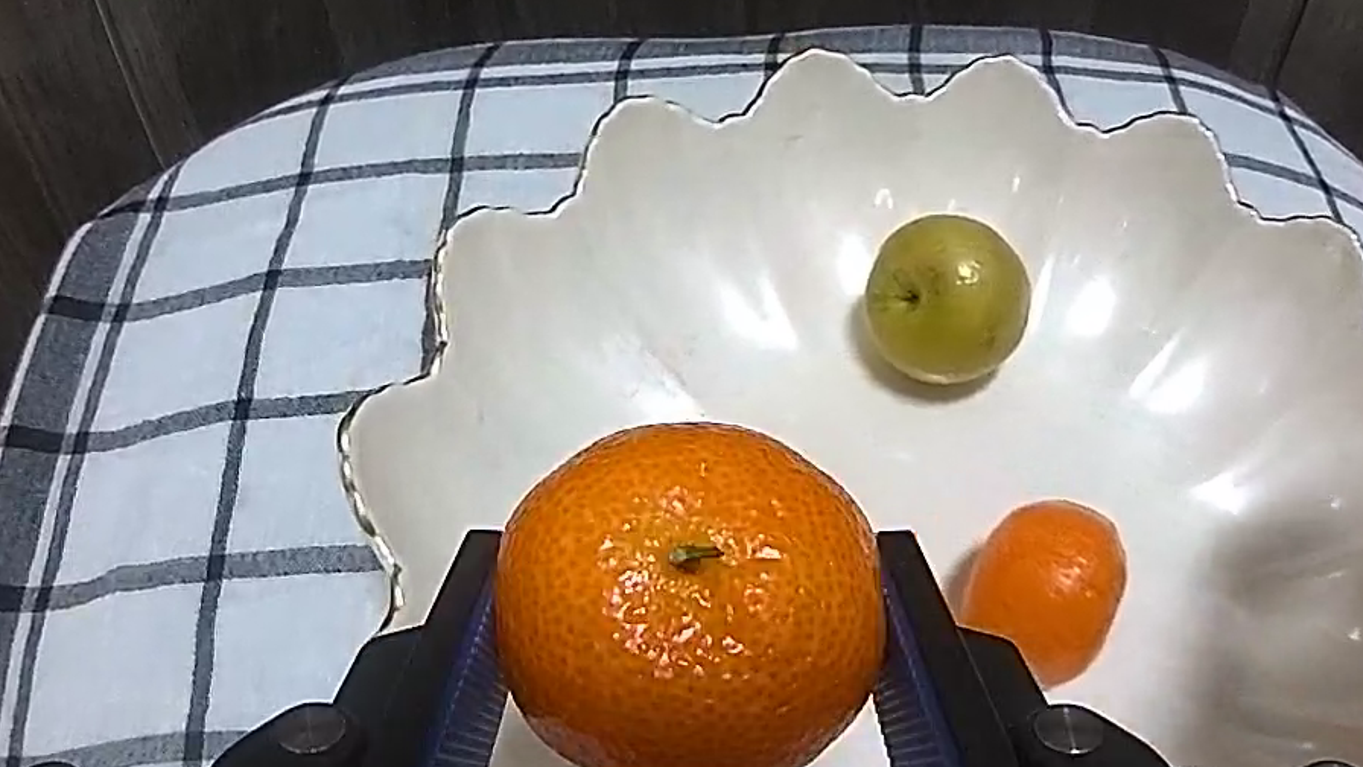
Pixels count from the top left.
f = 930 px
The side of the image the white scalloped bowl located at (1193, 382) must move toward to reach the small orange located at (685, 588) is the left.
Sliding the blue-checked cloth located at (145, 609) over to the white scalloped bowl located at (1193, 382) would move it in the image in this vertical direction: up.
Horizontal move in the image needed to bring the white scalloped bowl located at (1193, 382) to the green fruit located at (946, 286): left.
In the photo, the blue-checked cloth located at (145, 609) appears, relative to the small orange located at (685, 588), more to the left.
The answer for where the green fruit located at (946, 286) is vertically in the image relative to the blue-checked cloth located at (145, 609) is up.
the blue-checked cloth located at (145, 609) is the destination; in depth from the camera, the small orange located at (685, 588) goes farther
the depth move for the green fruit located at (946, 286) to reach the small orange located at (685, 588), relative to the camera, is closer
The vertical direction in the picture that takes the green fruit located at (946, 286) to the small orange located at (685, 588) is down.
